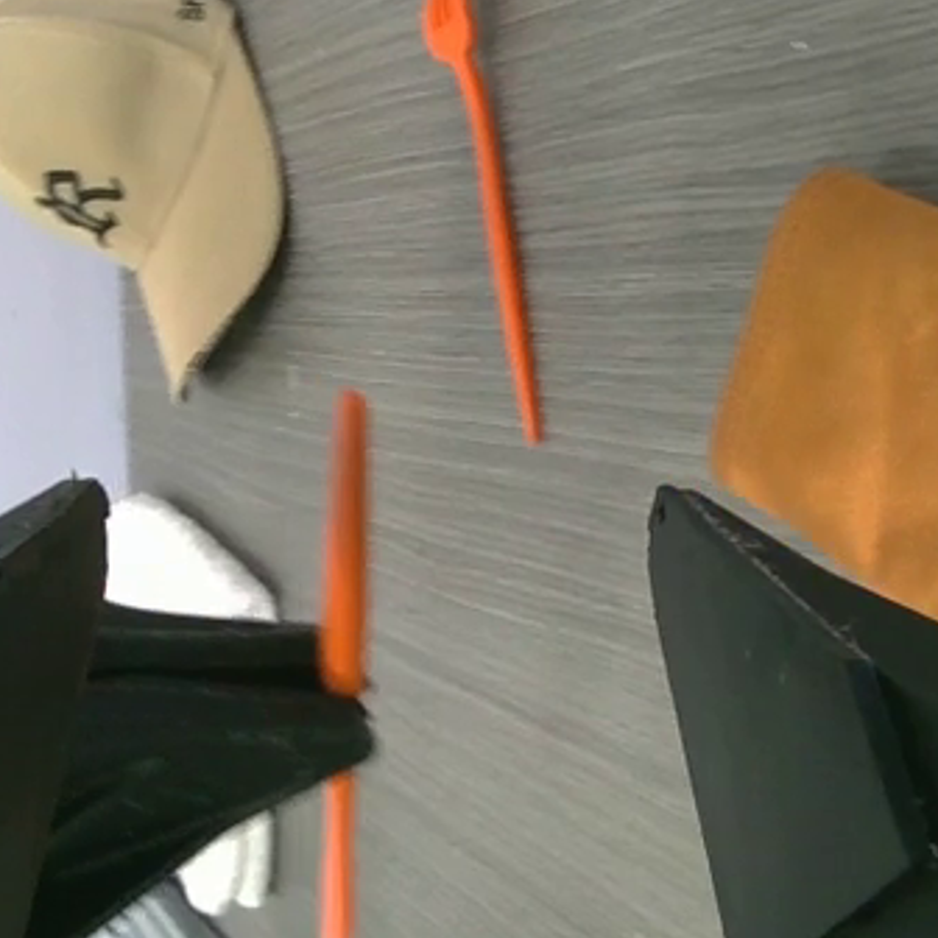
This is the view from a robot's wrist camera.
To line the gripper up with the orange utensil located at (448,20), it needs to move 0.020 metres right.
The axial distance from the jaws to the orange utensil located at (448,20) is 0.245 metres.
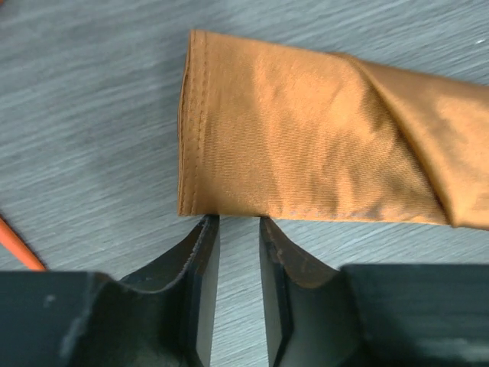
To line the gripper up with the orange utensil, it needs to move 0.112 metres left.
